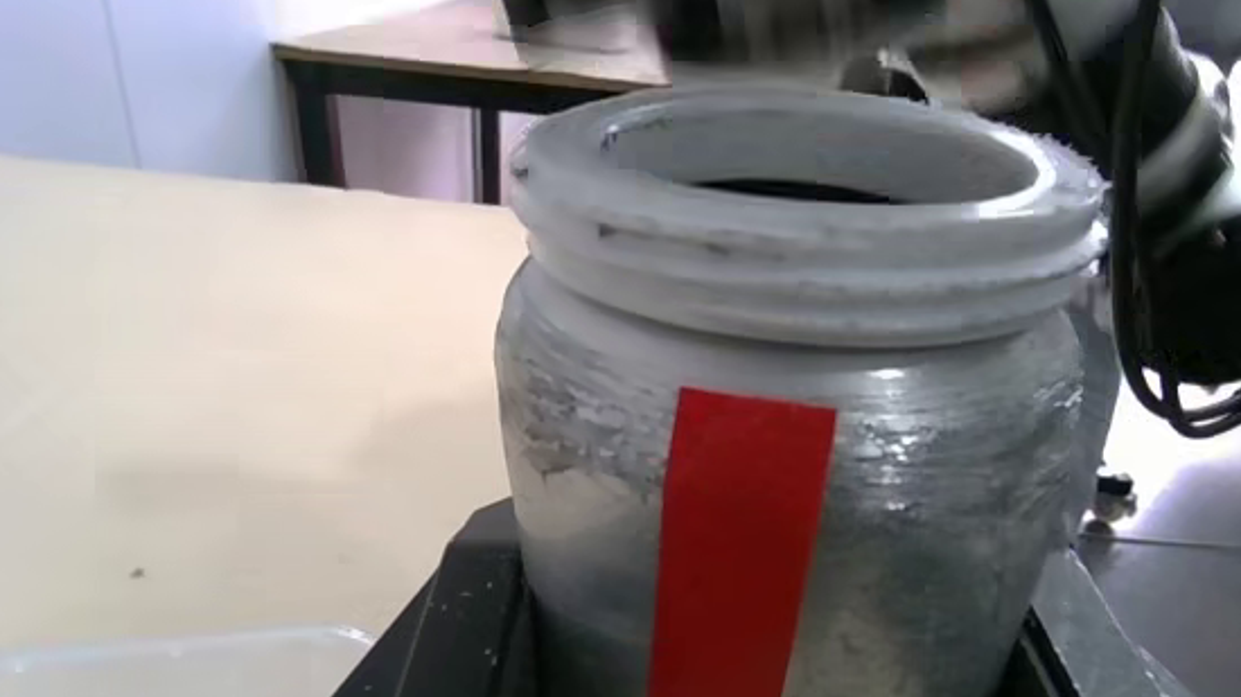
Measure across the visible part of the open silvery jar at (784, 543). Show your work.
Actual span ≈ 3.9 cm
Endpoints: (522, 543), (1050, 543)
Apparent span = 1050 - 522 = 528 px
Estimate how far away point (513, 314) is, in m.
0.065
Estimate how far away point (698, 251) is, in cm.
5.3
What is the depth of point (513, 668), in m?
0.067
